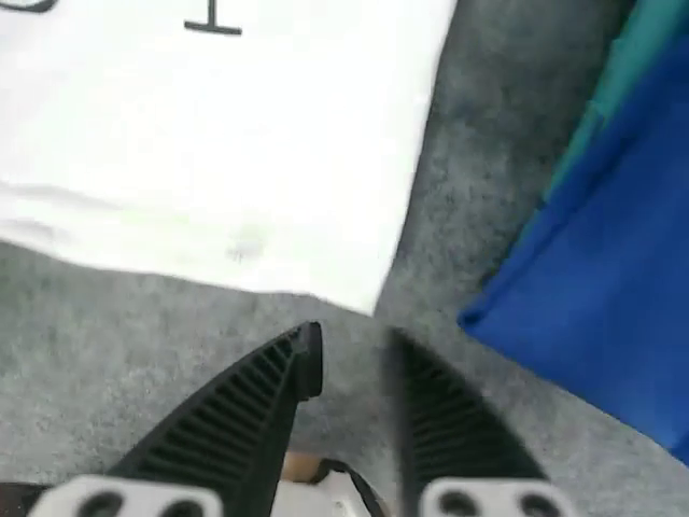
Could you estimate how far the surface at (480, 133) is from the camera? 17.9 cm
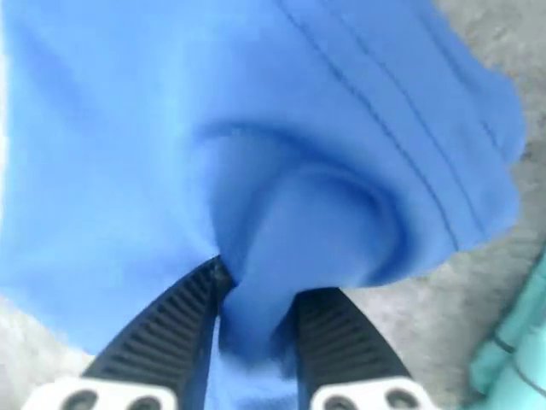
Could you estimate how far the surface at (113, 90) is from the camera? 13.7 cm
